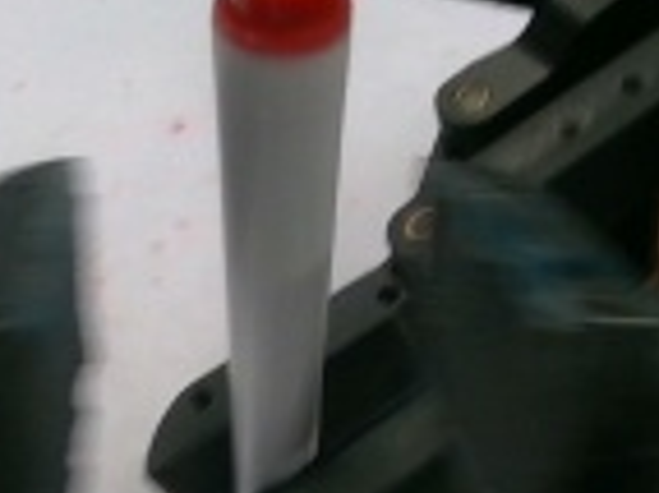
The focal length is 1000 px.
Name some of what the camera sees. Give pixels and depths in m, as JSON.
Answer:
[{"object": "white marker", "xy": [283, 246], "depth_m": 0.098}]

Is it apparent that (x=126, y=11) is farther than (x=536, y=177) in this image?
Yes

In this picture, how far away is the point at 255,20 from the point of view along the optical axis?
0.284ft

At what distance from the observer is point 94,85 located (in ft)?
1.065

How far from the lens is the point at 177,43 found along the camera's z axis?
0.350m

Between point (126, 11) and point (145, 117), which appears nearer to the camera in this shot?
point (145, 117)

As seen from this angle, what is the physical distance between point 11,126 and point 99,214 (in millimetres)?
50

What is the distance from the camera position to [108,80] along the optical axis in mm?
327

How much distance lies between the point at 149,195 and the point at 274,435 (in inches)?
7.27

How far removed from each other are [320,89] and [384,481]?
45 mm

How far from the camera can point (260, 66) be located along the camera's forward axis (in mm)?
88

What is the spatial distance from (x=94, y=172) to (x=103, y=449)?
101 millimetres

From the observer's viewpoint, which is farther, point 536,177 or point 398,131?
point 398,131

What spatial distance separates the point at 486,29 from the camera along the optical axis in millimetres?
387

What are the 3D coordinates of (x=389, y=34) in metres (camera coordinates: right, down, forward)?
(0.020, -0.076, 0.374)

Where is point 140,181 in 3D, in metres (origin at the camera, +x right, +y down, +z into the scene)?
(-0.056, -0.019, 0.290)

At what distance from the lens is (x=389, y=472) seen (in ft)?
0.366

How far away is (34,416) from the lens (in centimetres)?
7.5
